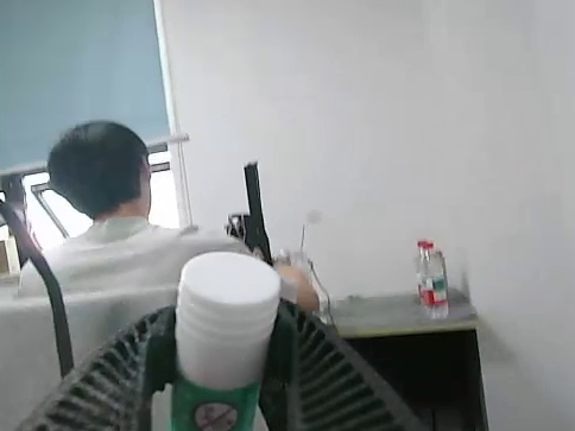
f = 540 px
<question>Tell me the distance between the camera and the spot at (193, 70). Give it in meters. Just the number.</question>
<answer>1.84</answer>
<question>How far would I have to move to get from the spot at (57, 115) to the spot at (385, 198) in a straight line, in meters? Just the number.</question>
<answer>1.24</answer>
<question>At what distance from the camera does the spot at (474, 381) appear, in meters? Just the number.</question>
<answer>1.53</answer>
